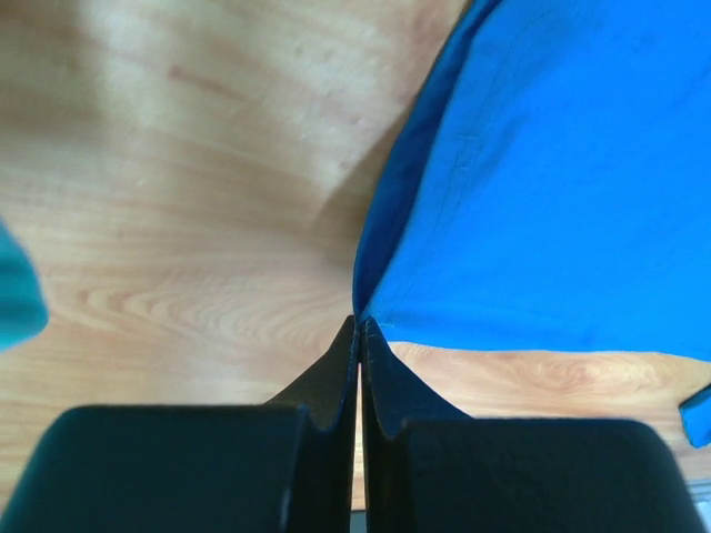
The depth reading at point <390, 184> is 15 centimetres.
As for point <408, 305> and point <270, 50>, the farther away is point <408, 305>.
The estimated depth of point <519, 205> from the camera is 17 centimetres.
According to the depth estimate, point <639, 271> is 23 centimetres from the camera.
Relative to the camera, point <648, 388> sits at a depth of 34 centimetres.
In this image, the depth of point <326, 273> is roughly 17 centimetres.
